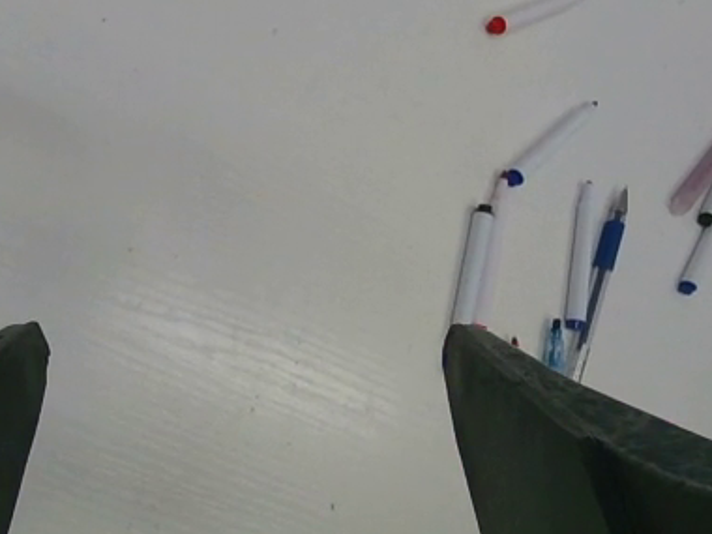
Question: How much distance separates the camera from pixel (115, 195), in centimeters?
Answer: 27.6 cm.

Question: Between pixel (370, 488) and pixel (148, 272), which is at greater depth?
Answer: Pixel (370, 488).

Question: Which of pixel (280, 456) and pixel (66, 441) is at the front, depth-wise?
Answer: Pixel (66, 441).

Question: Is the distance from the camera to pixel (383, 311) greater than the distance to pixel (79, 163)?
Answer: Yes.

